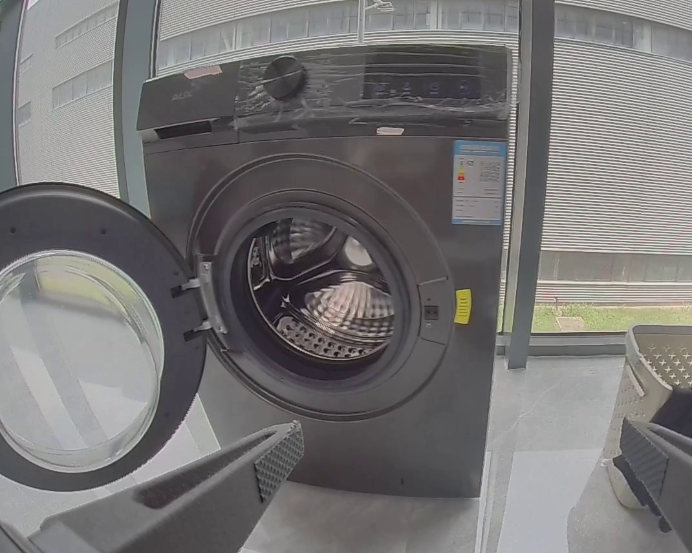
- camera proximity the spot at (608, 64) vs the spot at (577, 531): The spot at (577, 531).
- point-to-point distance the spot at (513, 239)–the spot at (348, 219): 683 mm.
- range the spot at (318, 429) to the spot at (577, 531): 562 mm.
